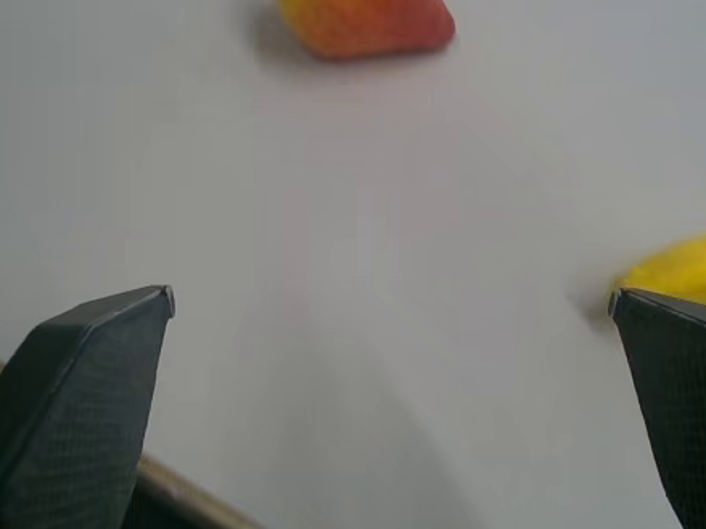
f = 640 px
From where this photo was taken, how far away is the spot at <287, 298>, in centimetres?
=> 17.4cm
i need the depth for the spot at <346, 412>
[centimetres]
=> 15.6cm
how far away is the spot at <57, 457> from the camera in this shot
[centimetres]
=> 6.2cm
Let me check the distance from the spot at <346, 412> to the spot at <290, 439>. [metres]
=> 0.016m
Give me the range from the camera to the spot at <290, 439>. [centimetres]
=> 14.9cm
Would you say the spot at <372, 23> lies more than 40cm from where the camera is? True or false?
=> false
